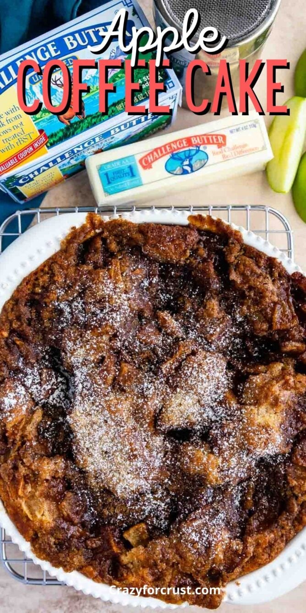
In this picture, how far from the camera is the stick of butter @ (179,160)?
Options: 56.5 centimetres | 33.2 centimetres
56.5 centimetres
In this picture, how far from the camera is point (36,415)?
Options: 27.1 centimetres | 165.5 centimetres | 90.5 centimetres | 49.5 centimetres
49.5 centimetres
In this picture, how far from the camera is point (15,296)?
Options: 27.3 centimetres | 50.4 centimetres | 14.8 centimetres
50.4 centimetres
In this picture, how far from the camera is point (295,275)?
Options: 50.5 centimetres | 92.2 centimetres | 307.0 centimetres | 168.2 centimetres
50.5 centimetres
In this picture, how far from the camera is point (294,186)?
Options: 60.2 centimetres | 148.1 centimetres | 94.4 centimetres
60.2 centimetres
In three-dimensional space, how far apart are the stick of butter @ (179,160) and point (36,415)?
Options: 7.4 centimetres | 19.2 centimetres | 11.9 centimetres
19.2 centimetres
